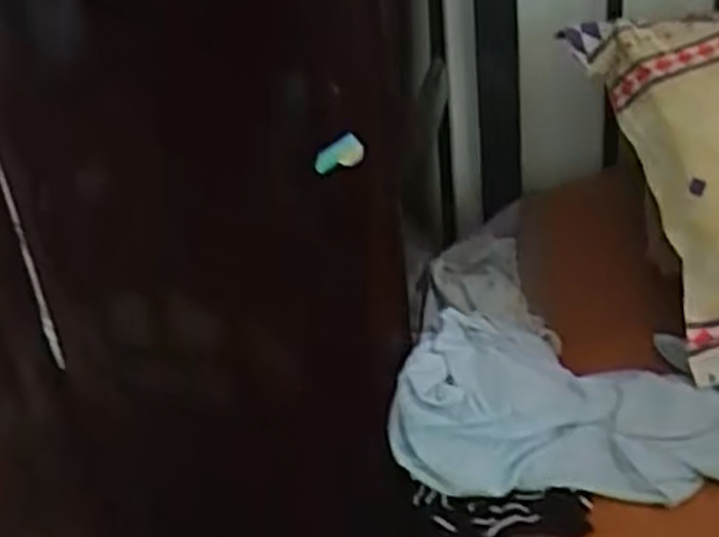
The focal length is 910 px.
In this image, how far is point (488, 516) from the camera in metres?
0.796

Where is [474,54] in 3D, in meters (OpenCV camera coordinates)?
(0.117, -0.217, 0.925)

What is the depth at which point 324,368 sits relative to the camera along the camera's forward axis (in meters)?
1.091

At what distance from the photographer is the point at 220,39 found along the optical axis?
2.964ft

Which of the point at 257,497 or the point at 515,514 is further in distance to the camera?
the point at 257,497

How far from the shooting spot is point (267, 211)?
1023 mm

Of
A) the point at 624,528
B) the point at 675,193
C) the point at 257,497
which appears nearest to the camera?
the point at 624,528

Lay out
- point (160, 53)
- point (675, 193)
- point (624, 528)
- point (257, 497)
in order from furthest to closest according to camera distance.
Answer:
point (257, 497)
point (160, 53)
point (675, 193)
point (624, 528)

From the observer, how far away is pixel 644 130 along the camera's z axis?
3.166 feet

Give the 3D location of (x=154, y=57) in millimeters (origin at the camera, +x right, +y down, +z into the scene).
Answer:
(-228, -235, 1018)

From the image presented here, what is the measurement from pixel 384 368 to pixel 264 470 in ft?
1.008

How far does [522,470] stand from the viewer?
800mm

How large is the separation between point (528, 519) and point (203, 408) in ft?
1.955

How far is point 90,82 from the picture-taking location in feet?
3.815

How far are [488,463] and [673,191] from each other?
0.339 meters

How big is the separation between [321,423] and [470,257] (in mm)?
284

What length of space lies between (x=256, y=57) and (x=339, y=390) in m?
0.420

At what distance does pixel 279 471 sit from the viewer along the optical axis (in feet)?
3.986

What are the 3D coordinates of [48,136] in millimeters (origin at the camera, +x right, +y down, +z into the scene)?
(-429, -182, 1259)

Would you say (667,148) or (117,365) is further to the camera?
(117,365)

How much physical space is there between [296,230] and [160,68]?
241mm

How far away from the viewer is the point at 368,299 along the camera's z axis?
0.959 meters

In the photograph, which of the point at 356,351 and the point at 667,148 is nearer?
the point at 667,148
